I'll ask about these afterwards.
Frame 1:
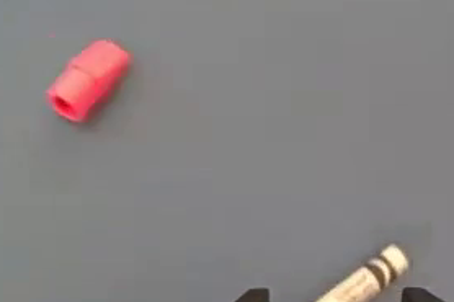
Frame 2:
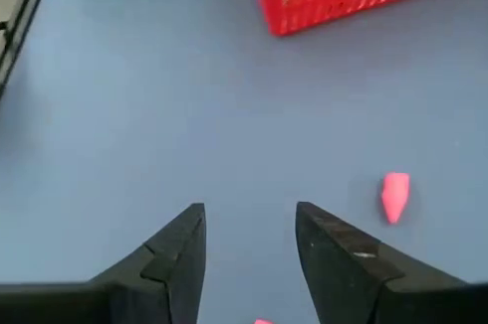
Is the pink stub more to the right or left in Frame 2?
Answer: right
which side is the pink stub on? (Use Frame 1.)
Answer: left
